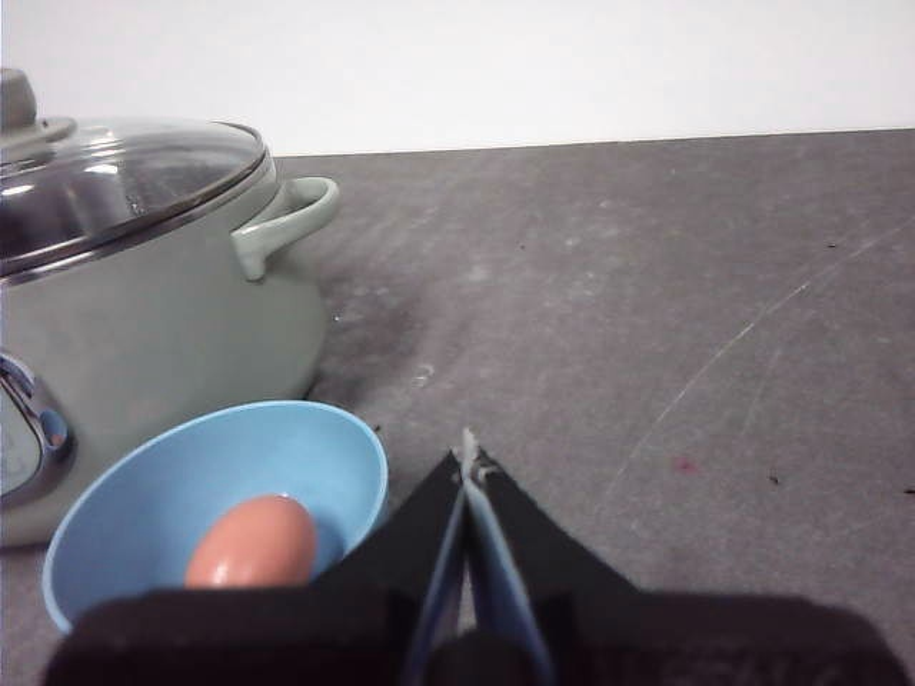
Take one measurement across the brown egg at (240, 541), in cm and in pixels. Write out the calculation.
Actual size ≈ 4.4 cm
Opposite edges: (198, 543), (316, 539)
Apparent size = √((316 - 198)² + (543 - 539)²) = 118 px
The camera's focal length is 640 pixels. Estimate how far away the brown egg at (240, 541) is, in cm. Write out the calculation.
Distance = focal length · actual size / apparent size = 640 · 4.4 / 118 = 23.9 cm
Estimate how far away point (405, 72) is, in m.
0.759
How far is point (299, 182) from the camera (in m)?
0.341
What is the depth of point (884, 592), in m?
0.233
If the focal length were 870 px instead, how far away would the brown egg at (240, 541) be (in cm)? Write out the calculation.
Distance = focal length · actual size / apparent size = 870 · 4.4 / 118 = 32.4 cm
